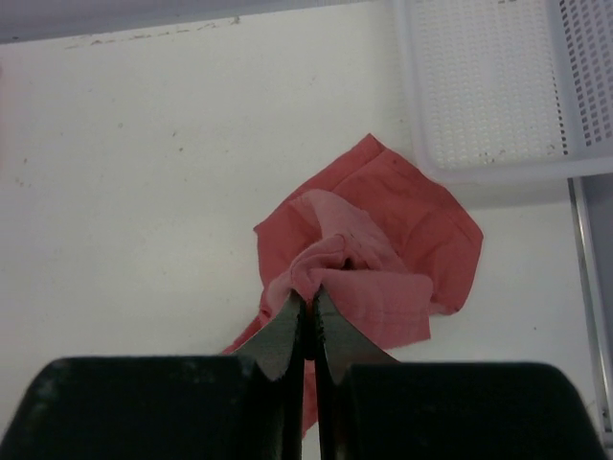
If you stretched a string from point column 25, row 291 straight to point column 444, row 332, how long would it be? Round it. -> 60 centimeters
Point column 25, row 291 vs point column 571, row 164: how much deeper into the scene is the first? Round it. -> 16 centimeters
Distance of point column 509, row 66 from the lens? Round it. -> 51 centimeters
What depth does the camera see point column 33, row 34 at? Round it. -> 61 centimeters
